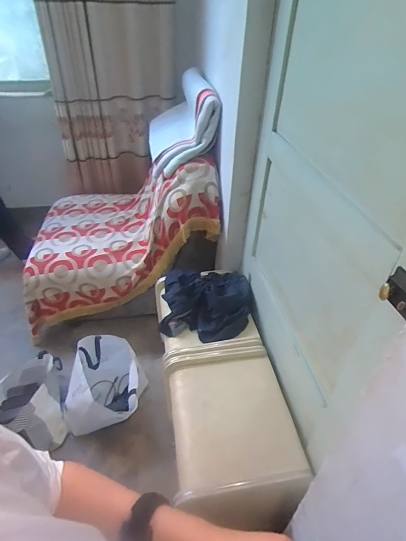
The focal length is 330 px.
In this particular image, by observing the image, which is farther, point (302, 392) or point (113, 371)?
point (113, 371)

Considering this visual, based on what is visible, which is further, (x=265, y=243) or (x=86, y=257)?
(x=86, y=257)

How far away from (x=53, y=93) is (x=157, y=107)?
0.592m

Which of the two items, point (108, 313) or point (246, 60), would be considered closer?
point (246, 60)

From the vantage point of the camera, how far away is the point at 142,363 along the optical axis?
5.740ft

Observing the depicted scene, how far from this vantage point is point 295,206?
1.070 metres

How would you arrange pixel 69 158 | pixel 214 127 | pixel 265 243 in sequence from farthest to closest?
pixel 69 158 → pixel 214 127 → pixel 265 243

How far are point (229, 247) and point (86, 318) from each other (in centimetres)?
87.8

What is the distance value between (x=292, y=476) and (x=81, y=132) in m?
1.956

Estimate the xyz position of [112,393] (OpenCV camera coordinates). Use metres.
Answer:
(-0.429, 0.585, 1.581)

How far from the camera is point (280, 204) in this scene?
1.166m

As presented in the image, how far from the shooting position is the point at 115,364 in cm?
159.1

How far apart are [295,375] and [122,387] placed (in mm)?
921

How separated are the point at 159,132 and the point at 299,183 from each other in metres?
1.060

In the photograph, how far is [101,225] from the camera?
1912mm

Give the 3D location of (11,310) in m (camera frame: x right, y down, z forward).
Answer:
(-1.053, 0.219, 1.834)

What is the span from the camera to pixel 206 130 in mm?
1471

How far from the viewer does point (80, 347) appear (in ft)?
4.763

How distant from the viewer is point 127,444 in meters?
1.443

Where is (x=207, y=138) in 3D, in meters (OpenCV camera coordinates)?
(0.019, -0.596, 1.503)

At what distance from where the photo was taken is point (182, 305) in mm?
1362

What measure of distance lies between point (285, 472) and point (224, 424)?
214 mm

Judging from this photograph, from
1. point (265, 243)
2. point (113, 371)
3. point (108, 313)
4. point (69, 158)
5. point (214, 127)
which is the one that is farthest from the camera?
point (69, 158)
